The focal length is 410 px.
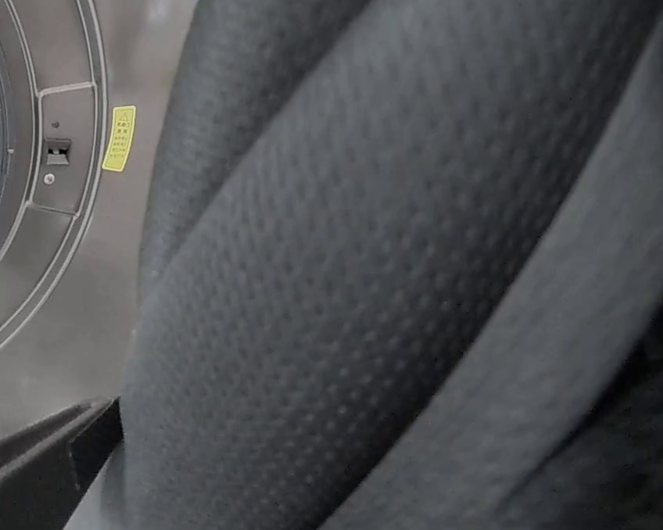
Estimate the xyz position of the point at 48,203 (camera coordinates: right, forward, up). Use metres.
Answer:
(-0.218, 0.269, 0.041)

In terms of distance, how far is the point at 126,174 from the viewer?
0.993ft

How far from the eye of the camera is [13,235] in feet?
0.856

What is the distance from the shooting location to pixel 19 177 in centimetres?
24.2

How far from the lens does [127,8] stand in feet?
0.742

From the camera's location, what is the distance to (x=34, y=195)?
0.258 m

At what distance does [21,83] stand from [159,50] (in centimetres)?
10.4

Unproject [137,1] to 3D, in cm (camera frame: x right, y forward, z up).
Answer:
(-13.7, 22.9, 18.2)

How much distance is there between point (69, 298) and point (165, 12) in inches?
10.11

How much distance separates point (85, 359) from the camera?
373 mm

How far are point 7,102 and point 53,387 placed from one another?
0.933 ft

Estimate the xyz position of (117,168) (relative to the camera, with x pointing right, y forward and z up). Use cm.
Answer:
(-17.2, 29.3, 7.4)

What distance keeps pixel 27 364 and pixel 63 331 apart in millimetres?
49

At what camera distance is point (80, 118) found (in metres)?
0.251

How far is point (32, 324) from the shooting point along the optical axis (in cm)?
30.6

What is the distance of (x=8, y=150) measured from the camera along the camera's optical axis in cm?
22.4
